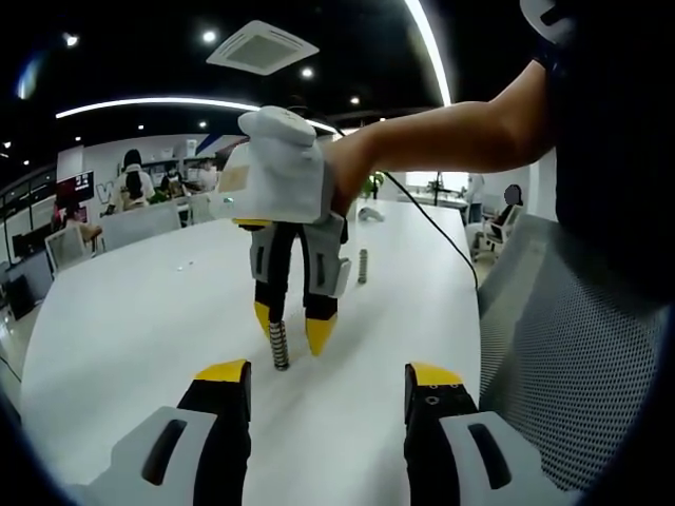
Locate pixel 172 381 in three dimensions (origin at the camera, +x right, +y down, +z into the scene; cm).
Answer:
(-16.3, 12.1, 15.8)

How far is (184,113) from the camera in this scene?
3193 millimetres

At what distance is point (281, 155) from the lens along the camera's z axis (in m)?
0.112

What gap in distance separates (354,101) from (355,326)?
492.6cm

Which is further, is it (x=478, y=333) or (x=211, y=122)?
(x=211, y=122)

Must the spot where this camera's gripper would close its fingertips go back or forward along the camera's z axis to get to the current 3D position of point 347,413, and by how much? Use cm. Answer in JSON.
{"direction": "forward", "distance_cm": 3.7}

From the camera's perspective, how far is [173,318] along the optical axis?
257 millimetres

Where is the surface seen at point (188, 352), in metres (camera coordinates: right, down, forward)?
(-0.167, 0.104, 0.201)

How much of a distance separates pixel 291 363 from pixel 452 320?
21.8 cm

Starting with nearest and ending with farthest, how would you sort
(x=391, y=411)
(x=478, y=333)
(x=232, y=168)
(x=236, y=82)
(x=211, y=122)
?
1. (x=232, y=168)
2. (x=391, y=411)
3. (x=478, y=333)
4. (x=236, y=82)
5. (x=211, y=122)

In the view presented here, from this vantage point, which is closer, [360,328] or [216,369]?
[216,369]

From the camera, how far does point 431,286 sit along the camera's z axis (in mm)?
370

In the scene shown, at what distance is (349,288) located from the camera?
36.5 cm

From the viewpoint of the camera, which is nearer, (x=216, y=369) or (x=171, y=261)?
(x=216, y=369)

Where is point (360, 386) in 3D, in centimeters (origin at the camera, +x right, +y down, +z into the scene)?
(2.5, 11.4, 18.0)

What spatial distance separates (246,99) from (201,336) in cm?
470.7

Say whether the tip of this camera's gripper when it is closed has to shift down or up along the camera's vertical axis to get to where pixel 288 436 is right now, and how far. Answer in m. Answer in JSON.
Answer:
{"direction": "down", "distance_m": 0.075}

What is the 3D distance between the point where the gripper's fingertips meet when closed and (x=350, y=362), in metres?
0.106

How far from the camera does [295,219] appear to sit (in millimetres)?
136

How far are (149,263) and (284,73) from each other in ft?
12.990

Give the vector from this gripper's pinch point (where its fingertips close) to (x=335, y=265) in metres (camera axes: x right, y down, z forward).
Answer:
(-0.001, -0.056, 0.059)

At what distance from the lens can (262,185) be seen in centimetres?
11.3

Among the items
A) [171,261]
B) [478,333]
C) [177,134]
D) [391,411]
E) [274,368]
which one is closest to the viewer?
[391,411]

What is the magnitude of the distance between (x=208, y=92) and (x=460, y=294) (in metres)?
4.647

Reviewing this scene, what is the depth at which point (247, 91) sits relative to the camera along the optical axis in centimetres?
304.1

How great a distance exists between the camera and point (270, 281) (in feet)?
0.644

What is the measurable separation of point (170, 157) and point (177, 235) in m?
4.362
